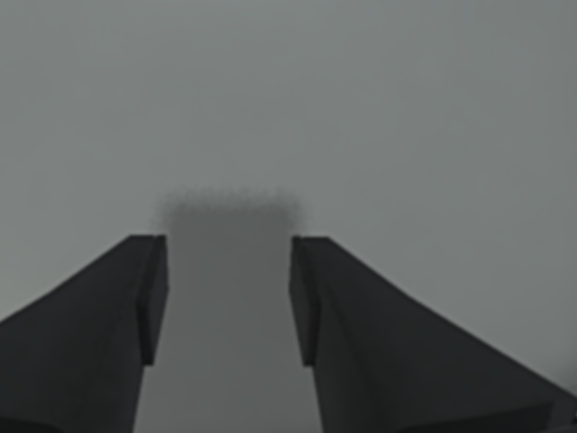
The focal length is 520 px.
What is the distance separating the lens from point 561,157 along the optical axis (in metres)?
0.19

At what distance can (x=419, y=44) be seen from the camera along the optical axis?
16.4 cm

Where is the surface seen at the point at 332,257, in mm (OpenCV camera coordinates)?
(8, 8, 97)

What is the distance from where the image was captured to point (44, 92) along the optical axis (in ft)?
0.52

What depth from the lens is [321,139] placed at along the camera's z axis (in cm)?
17.4

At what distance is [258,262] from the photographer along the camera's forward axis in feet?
0.62

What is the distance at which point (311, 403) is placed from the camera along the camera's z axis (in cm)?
22.3

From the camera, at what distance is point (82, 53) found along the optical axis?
153mm

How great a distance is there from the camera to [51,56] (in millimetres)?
152

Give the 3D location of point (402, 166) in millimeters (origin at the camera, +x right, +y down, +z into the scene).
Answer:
(40, -17, 181)

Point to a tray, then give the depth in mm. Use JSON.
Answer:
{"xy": [242, 36], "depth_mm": 157}
